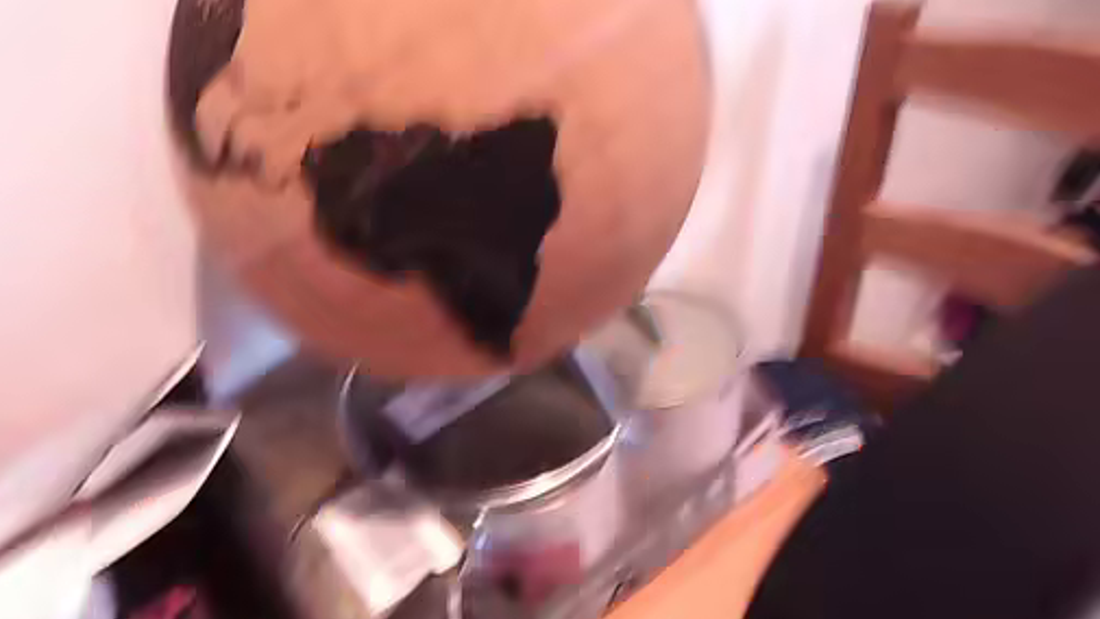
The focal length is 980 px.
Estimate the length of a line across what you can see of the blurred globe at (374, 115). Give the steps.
Actual size ~ 21.1 cm
Edges: (168, 115), (709, 115)
Apparent size = 709 - 168 = 541 px
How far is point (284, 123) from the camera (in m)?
0.36
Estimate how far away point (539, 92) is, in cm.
34.6
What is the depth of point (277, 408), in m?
0.60
